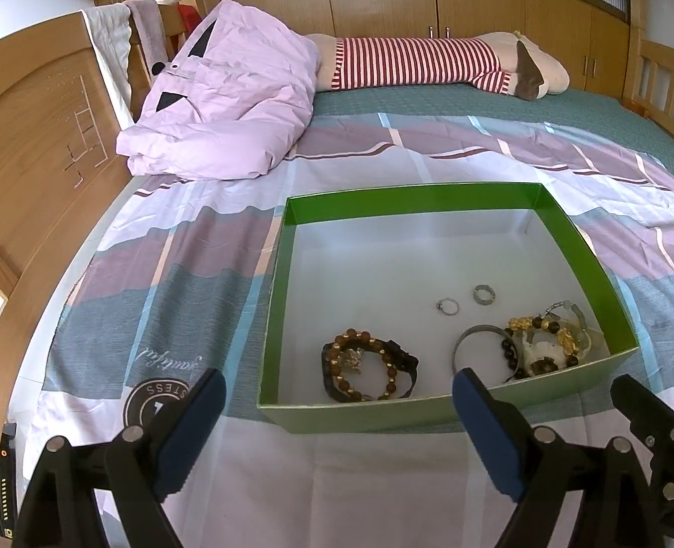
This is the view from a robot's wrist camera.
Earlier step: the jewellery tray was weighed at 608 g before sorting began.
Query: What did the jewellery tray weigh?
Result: The jewellery tray weighed 608 g.
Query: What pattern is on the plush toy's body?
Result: Red and white stripes
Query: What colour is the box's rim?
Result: Green
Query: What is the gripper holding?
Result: Nothing
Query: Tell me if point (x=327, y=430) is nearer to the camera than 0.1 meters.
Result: no
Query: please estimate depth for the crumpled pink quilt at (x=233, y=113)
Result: 0.50 meters
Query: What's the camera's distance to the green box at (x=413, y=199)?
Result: 0.29 meters
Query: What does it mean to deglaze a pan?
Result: Loosening browned bits with liquid
